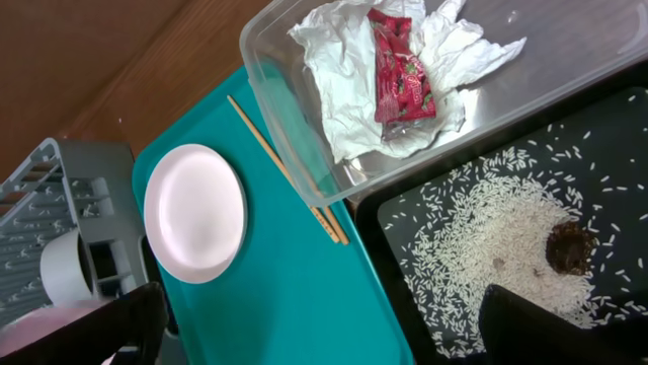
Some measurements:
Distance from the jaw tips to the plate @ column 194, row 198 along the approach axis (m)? 0.333 metres
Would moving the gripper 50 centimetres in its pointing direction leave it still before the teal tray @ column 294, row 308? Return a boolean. false
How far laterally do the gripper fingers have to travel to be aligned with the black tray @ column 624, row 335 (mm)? 238 millimetres to the right
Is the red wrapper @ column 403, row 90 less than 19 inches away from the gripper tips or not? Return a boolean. true
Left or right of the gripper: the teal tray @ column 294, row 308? left
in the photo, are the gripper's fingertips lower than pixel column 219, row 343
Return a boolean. false
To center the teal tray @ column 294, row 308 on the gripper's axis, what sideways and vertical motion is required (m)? 0.034 metres to the left; 0.230 metres down
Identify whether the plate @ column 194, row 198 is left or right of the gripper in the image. left
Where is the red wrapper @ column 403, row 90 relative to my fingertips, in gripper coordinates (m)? 0.072 metres to the right; 0.023 metres up; 0.227 metres forward
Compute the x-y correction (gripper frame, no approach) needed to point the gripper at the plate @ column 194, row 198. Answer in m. 0.178 metres to the left; 0.141 metres down
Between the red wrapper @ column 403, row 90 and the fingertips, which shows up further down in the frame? the fingertips
